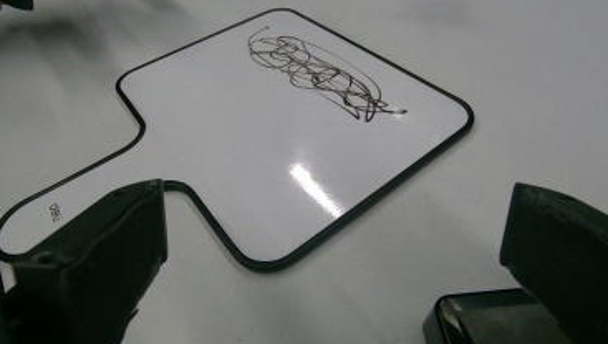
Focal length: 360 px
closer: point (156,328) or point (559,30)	point (156,328)
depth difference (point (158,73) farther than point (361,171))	78 mm
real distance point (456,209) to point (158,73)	226 mm
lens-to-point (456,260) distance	157 mm
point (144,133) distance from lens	226 mm
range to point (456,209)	173 mm
